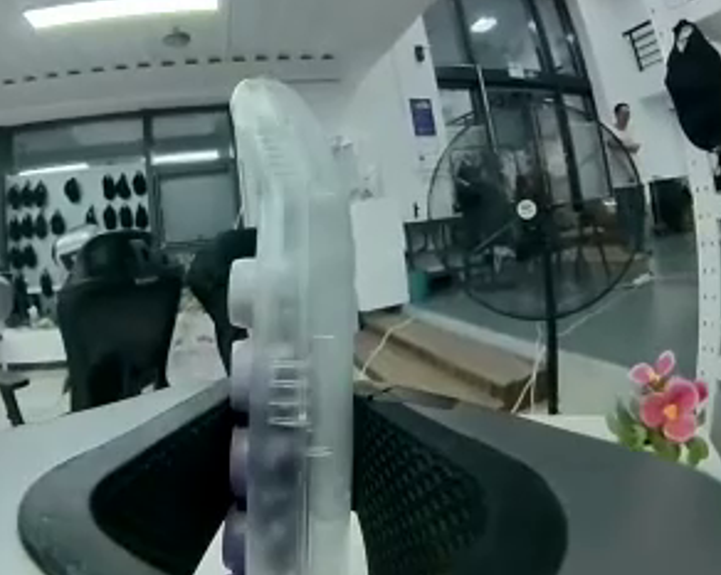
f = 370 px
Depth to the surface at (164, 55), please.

262 centimetres

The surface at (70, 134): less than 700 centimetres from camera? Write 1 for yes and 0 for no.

1

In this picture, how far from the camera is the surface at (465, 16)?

446 centimetres

